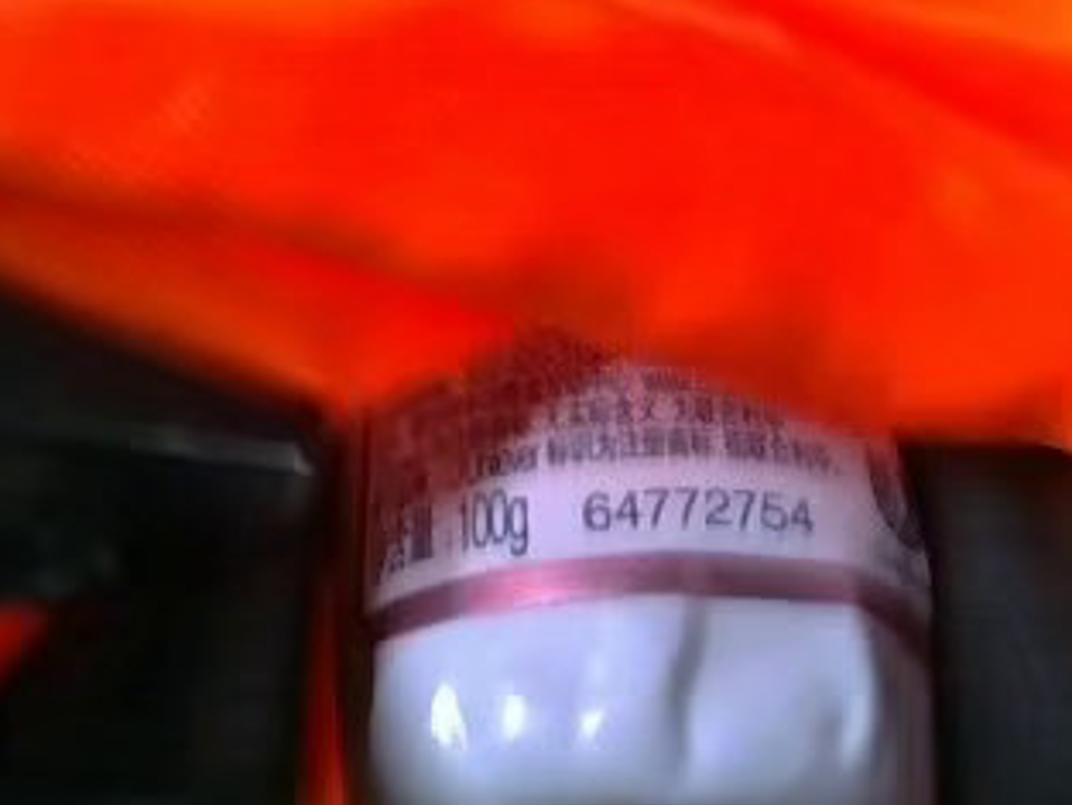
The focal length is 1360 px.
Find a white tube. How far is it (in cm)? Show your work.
Location: (638, 659)
Opposite edges: (344, 655), (929, 655)
Apparent size = 929 - 344 = 585 px
Real size ~ 3.0 cm
Distance = focal length * real size / apparent size = 1360 * 3.0 / 585 = 7.0 cm
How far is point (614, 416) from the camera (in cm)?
7.1
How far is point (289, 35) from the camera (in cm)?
7.1
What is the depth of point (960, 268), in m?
0.073
